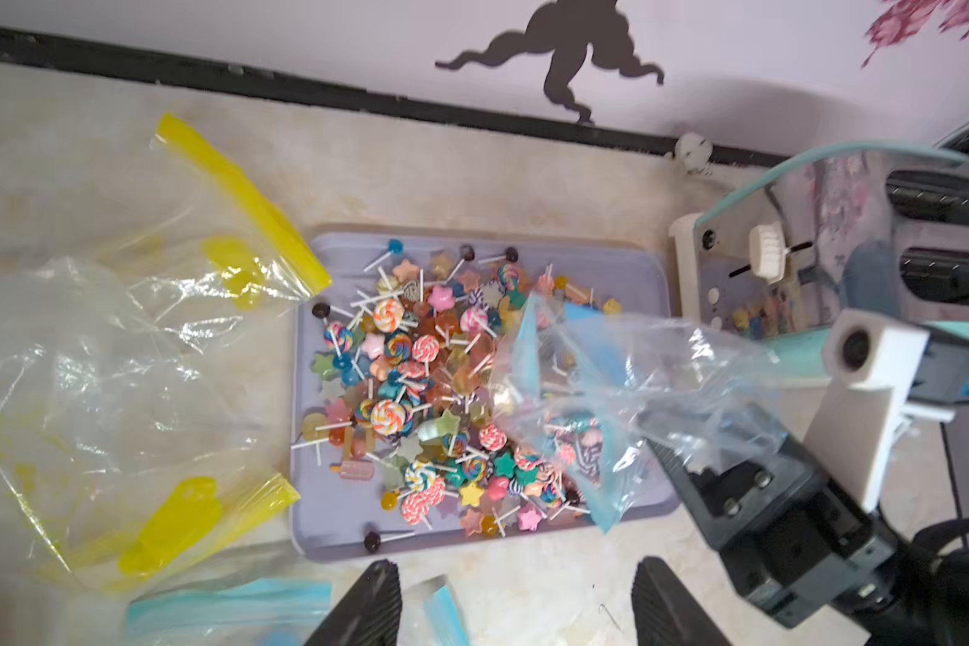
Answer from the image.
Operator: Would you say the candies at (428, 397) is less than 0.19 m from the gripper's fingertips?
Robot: No
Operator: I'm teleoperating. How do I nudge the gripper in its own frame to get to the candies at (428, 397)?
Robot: Go 0.069 m left, 0.099 m down and 0.236 m forward.
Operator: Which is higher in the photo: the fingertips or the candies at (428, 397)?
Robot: The candies at (428, 397) is higher in the photo.
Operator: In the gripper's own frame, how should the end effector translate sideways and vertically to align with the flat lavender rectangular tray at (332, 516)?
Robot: Go 0.150 m left and 0.182 m down.
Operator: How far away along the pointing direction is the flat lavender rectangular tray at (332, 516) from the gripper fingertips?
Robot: Around 0.191 m to go.
